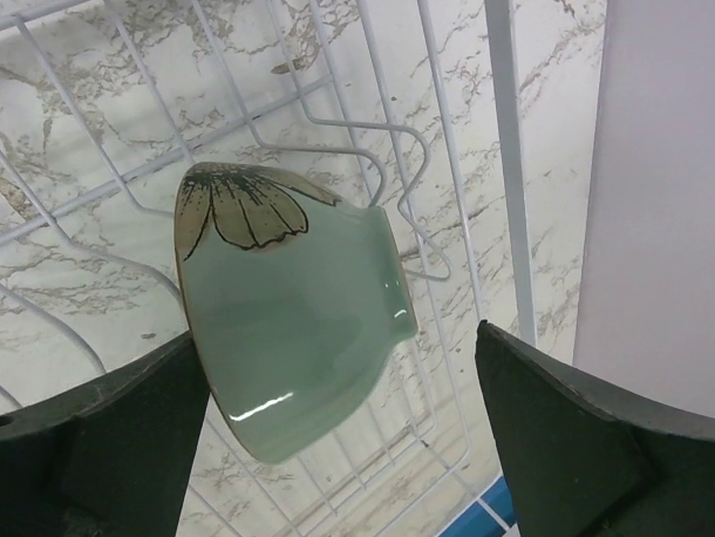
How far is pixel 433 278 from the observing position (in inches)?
13.42

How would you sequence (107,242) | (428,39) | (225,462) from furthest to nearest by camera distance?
(225,462)
(428,39)
(107,242)

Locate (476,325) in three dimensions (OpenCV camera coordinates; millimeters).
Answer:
(106, 51, 411)

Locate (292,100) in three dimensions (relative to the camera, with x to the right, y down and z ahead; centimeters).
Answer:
(-3.4, -8.7, 23.8)

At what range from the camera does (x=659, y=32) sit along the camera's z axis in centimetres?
32.9

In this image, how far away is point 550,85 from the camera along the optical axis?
0.34 m

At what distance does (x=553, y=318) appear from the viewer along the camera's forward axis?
477mm

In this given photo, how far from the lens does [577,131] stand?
1.256 ft

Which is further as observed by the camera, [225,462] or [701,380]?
[701,380]

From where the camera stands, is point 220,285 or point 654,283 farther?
point 654,283

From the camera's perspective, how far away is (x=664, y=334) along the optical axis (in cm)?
42.9

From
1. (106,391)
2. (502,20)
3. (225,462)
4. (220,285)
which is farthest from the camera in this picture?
(225,462)

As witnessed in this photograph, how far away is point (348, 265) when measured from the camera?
0.481 feet

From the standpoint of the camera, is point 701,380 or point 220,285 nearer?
point 220,285

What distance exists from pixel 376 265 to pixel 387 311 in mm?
18

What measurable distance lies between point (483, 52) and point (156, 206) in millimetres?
224

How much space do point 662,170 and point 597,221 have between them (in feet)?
0.26

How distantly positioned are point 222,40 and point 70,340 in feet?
0.53

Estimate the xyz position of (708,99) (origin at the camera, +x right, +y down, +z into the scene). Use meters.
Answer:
(0.246, -0.119, 0.323)

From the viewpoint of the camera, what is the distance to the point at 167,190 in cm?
21.9

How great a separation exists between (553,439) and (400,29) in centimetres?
23.6

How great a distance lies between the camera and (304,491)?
35.7cm

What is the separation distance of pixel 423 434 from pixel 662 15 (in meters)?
0.38
